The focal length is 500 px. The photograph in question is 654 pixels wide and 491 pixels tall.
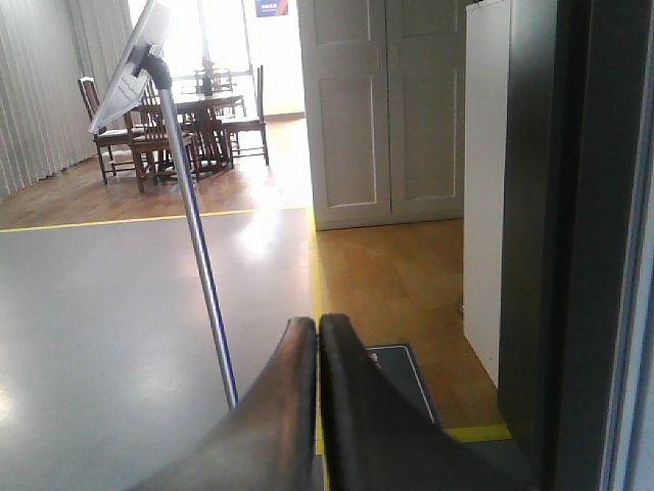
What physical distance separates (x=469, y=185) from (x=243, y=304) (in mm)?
1199

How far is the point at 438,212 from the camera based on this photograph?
3.298 meters

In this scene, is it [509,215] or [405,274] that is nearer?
[509,215]

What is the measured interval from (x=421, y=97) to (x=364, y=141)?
42.9 centimetres

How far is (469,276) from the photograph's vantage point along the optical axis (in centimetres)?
181.2

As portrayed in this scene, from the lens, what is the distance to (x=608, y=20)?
327 millimetres

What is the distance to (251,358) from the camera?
1935 mm

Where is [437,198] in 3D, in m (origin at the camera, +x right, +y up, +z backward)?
(0.797, 0.155, -3.271)

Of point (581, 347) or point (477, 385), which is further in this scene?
point (477, 385)

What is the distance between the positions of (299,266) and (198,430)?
1265 mm

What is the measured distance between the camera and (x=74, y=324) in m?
2.324

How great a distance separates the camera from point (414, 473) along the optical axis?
0.061 m

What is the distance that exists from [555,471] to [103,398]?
1671 millimetres

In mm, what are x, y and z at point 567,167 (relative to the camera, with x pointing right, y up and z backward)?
(190, 42, -382)

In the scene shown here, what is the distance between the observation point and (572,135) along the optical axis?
373mm

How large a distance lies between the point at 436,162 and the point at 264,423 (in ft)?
10.624

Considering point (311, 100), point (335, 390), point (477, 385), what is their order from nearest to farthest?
point (335, 390), point (477, 385), point (311, 100)

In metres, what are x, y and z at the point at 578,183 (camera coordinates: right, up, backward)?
(0.192, 0.029, -0.370)

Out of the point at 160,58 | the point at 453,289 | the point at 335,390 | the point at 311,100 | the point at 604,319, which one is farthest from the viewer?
the point at 311,100

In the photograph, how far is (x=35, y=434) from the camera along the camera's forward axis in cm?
162.3

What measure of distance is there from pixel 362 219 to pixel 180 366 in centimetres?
174.3

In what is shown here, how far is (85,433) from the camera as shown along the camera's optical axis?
1602mm
